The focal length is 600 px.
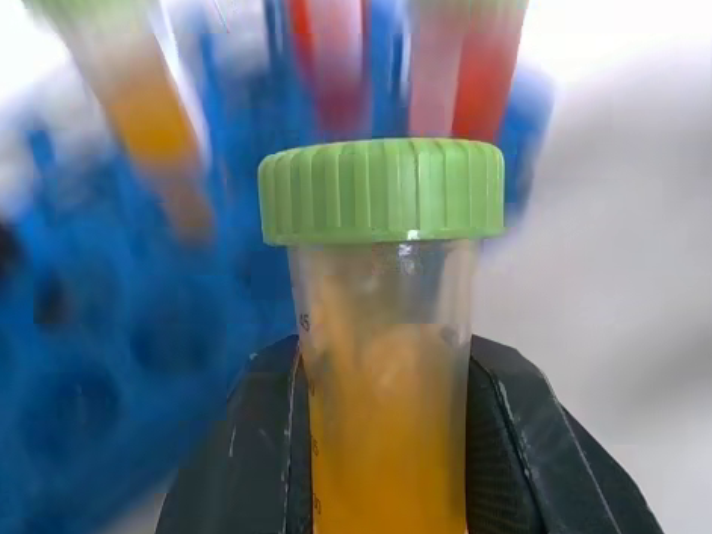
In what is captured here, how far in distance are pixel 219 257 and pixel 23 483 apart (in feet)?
0.277

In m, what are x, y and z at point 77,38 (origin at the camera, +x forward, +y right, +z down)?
(0.136, -0.064, -0.052)

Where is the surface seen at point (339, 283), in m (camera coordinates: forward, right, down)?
(0.079, -0.002, 0.002)

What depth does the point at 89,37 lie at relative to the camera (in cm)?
13.6

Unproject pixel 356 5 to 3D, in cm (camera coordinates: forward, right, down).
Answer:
(19.2, 0.0, -8.2)

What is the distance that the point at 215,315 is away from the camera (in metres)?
0.173

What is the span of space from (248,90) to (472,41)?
98mm

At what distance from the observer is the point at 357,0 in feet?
0.626

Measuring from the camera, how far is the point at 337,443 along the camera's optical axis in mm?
82

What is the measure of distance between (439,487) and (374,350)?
2.2 cm

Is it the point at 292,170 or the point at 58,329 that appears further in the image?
the point at 58,329

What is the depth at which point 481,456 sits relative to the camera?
77 millimetres

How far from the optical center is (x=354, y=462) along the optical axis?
0.081 metres

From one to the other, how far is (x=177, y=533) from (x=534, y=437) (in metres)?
0.040

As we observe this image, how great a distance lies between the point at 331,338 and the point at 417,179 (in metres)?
0.024

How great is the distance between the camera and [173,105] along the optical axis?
0.534 feet

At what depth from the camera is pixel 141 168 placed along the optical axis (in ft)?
0.603

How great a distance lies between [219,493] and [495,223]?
1.92 inches

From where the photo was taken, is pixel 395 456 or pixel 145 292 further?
pixel 145 292

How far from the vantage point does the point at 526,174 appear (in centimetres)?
23.6
